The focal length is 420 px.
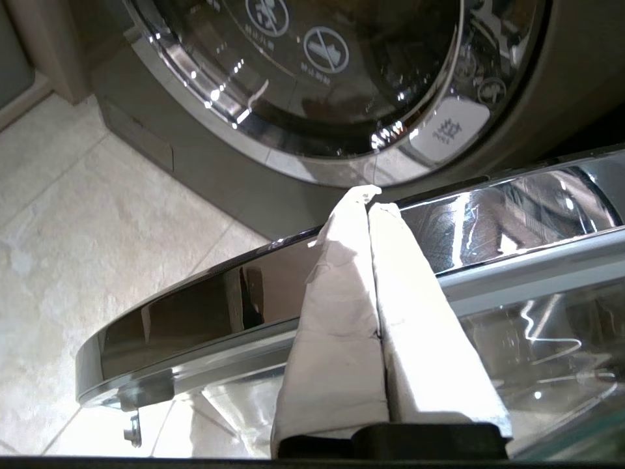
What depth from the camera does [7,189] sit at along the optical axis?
0.84m

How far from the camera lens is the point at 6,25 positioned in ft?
2.52

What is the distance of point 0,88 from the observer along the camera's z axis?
87.6cm

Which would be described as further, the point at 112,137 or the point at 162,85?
the point at 112,137

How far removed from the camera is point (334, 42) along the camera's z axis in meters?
0.45

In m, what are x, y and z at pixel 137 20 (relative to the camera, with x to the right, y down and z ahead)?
(-0.218, -0.266, 0.531)

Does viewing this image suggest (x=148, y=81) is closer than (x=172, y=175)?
Yes

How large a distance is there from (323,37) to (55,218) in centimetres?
68.4

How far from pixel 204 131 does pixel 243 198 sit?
18.7cm

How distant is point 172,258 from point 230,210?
0.16m

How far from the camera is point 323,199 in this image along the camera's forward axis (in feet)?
2.35

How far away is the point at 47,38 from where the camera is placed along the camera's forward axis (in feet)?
2.25

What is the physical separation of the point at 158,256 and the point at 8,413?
0.37 m

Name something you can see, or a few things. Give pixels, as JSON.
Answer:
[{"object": "door", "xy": [563, 260]}]

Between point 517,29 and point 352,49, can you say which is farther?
point 352,49

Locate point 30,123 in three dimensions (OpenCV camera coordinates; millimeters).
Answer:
(-587, -231, 893)

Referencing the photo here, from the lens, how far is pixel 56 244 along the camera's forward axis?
0.84 m

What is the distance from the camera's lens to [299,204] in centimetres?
76.3
